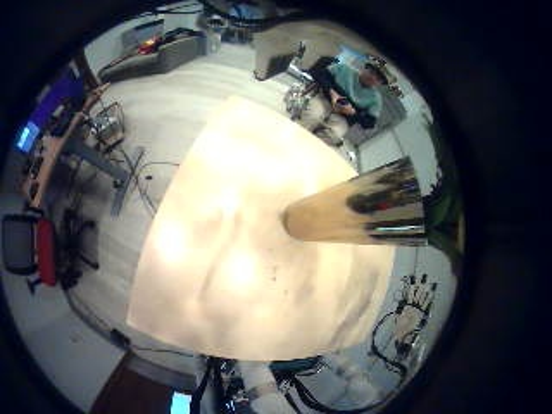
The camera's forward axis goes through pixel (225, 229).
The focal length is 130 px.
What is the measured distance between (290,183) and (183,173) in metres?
0.257

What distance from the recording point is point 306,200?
0.222m

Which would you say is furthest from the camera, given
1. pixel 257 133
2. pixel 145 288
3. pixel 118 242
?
pixel 118 242

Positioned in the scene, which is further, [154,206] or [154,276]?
[154,206]

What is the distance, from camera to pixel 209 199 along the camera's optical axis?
10.66 inches

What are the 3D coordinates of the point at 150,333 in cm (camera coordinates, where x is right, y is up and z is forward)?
(-20.2, -27.6, 24.7)

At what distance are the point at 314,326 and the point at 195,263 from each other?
42.8cm

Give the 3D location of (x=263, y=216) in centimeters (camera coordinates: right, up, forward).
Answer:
(8.0, 3.0, 28.4)

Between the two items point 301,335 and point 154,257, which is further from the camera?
point 301,335

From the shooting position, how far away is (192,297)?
0.263m

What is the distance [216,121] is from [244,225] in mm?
281

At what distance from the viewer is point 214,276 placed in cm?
27.0

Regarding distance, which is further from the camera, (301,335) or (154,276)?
(301,335)

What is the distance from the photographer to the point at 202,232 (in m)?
0.268

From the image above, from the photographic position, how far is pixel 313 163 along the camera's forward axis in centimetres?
30.5

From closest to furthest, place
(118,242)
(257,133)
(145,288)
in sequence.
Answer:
(145,288) < (257,133) < (118,242)

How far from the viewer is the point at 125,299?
0.934 metres

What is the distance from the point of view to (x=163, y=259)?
25.8 cm

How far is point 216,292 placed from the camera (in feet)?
0.884

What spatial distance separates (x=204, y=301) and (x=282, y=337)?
26.0 centimetres

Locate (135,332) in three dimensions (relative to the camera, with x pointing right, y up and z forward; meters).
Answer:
(-0.916, -1.022, 0.873)

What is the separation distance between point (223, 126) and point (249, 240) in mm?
295

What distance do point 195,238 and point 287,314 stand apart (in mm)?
310
